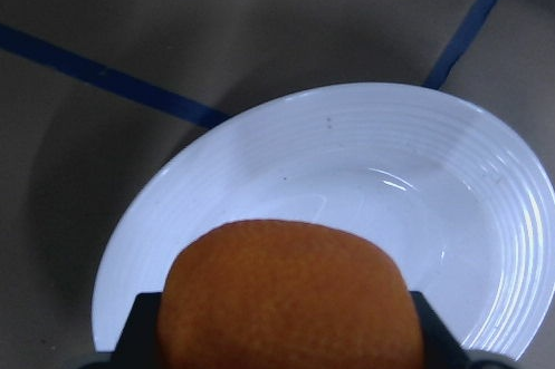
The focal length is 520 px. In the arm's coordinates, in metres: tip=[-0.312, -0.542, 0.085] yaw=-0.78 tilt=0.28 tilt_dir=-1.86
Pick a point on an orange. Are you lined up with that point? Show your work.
Orange: at (290, 309)
Going straight down, the gripper lands at: (240, 202)
Gap right in the picture ≈ -0.001 m
Gap up in the picture ≈ 0.021 m, after correcting for the viewing angle (in raw pixels, the point is below the landing spot)
Picture right, in the arm's axes = (cos(yaw), sin(yaw)) = (cos(-0.78), sin(-0.78)) = (0.711, -0.703)
Picture up, in the arm's axes = (-sin(yaw), cos(yaw)) = (0.703, 0.711)
Move = gap right · picture right + gap up · picture up = -0.001 · (0.711, -0.703) + 0.021 · (0.703, 0.711) = (0.014, 0.016) m
Target = tip + move = (-0.312, -0.542) + (0.014, 0.016) = (-0.298, -0.526) m
Distance to move = √(0.014² + 0.016²) = 0.021 m
Lined up (within 0.02 m)? 0.021 ≥ 0.02, so no
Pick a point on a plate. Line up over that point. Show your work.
Plate: at (409, 168)
Going straight down, the gripper lands at: (240, 202)
Gap right in the picture ≈ 0.079 m
Gap up in the picture ≈ 0.009 m
Picture right, in the arm's axes = (cos(yaw), sin(yaw)) = (cos(-0.78), sin(-0.78)) = (0.711, -0.703)
Picture up, in the arm's axes = (-sin(yaw), cos(yaw)) = (0.703, 0.711)
Move = gap right · picture right + gap up · picture up = 0.079 · (0.711, -0.703) + 0.009 · (0.703, 0.711) = (0.062, -0.049) m
Target = tip + move = (-0.312, -0.542) + (0.062, -0.049) = (-0.250, -0.591) m
Distance to move = √(0.062² + (-0.049)²) = 0.079 m
Lined up to begin with (within 0.02 m)? 0.079 ≥ 0.02, so no
